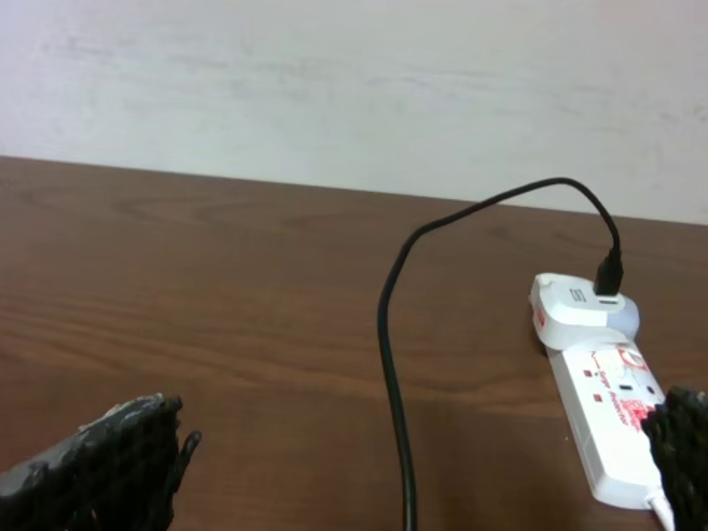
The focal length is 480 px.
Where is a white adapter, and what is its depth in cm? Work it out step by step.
Position in the image: (584, 323)
Opposite edges: (566, 412), (658, 385)
Size in pixels = √((658 - 566)² + (412 - 385)²) = 96 px
Real size ≈ 6.8 cm
Distance from the camera = focal length · real size / size in pixels = 480 · 6.8 / 96 = 34.0 cm
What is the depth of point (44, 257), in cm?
43.6
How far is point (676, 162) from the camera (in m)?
0.590
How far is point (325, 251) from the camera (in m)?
0.483
